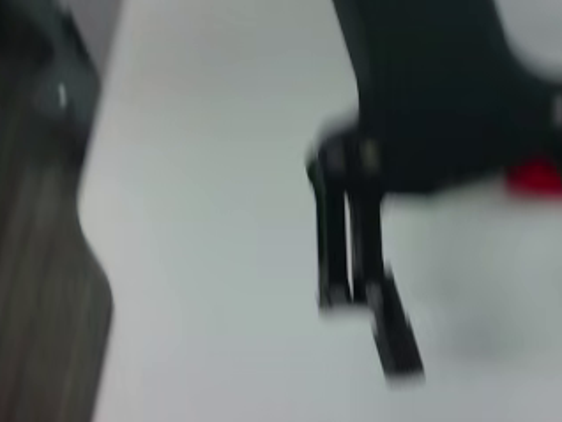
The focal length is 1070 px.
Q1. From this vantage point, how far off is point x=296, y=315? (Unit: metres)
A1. About 0.411 metres

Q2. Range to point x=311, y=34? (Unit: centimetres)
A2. About 50.2 centimetres

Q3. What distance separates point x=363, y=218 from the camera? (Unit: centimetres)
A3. About 30.9 centimetres

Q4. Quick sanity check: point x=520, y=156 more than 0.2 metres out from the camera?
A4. Yes

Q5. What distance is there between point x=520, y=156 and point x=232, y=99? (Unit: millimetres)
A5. About 210 millimetres

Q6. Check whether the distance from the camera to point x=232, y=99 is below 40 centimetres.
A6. No

